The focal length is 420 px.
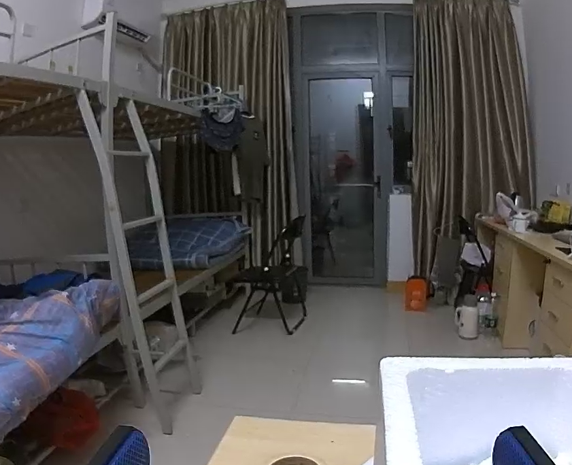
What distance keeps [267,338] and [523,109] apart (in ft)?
9.283

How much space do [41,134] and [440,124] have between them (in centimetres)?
301.1

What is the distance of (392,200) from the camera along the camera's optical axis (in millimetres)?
3577

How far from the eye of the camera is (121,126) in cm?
238.5

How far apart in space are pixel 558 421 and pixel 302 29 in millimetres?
3961

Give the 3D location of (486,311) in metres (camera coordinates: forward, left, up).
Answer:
(2.504, -1.320, -0.489)

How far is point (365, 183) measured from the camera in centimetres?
368.4

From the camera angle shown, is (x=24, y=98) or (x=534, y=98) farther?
(x=534, y=98)

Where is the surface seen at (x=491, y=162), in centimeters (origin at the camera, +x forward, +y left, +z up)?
(324.5, -171.7, 65.2)

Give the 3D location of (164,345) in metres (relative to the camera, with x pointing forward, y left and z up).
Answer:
(2.060, 0.641, -0.568)

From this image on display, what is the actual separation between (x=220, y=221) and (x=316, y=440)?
3129 millimetres

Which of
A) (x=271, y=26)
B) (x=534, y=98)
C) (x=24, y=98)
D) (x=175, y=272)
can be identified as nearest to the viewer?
(x=24, y=98)

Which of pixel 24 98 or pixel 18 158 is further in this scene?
pixel 18 158

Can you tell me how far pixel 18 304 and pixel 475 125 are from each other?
3.414m

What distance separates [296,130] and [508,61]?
200.0 centimetres

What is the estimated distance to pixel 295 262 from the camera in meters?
3.726

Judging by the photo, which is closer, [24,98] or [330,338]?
[24,98]

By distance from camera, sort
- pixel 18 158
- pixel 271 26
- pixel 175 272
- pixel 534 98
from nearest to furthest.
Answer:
pixel 18 158 < pixel 175 272 < pixel 534 98 < pixel 271 26

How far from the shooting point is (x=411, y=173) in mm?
3504

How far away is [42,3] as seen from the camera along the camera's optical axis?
2.194 m

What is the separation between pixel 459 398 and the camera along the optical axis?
27.4cm

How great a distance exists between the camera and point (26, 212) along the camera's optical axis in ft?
7.381

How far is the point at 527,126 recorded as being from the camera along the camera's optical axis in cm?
311.6
